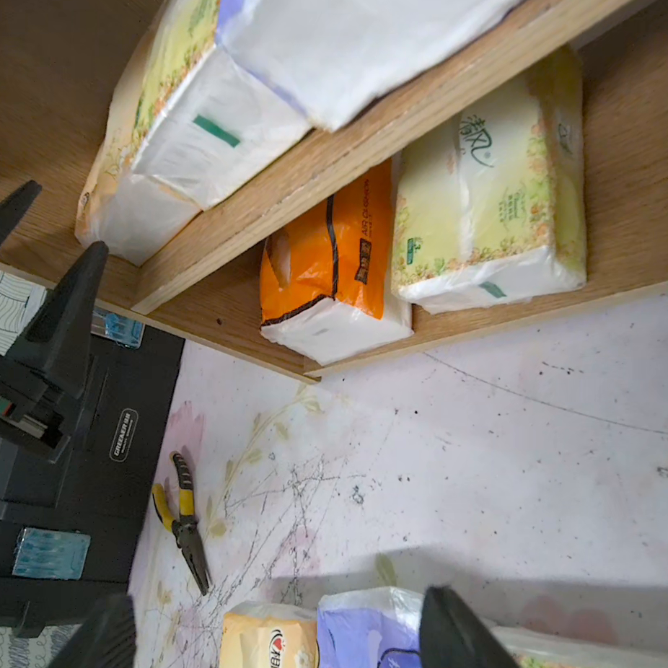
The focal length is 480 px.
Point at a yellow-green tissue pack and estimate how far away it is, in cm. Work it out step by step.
Location: (488, 203)
Opposite edges: (399, 182), (582, 178)
Apparent size = sqrt((582 - 399)**2 + (182 - 178)**2) = 183 px
True size ~ 9.4 cm
Depth = focal length * true size / apparent size = 480 * 9.4 / 183 = 24.7 cm
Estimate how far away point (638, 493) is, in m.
0.217
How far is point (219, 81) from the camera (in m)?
0.169
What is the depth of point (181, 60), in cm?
17.7
